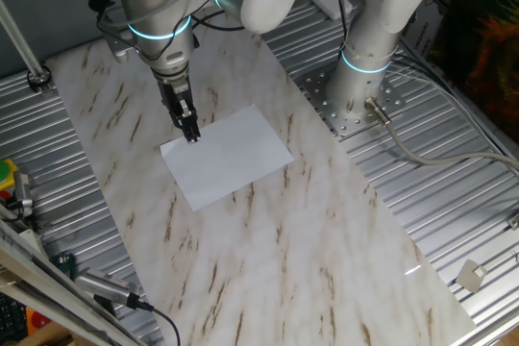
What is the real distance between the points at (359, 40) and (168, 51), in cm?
49.9
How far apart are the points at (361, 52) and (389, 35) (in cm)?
7.7
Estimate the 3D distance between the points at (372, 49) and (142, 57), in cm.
54.4
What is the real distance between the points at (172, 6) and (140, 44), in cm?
9.9
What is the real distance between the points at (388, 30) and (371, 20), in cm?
4.4
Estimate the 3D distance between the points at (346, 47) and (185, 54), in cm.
48.3
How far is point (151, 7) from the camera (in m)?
0.631
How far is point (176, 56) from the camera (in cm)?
73.1
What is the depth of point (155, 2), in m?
0.625
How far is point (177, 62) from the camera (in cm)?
74.5
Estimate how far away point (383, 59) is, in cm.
105.4
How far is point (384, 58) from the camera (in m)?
1.054
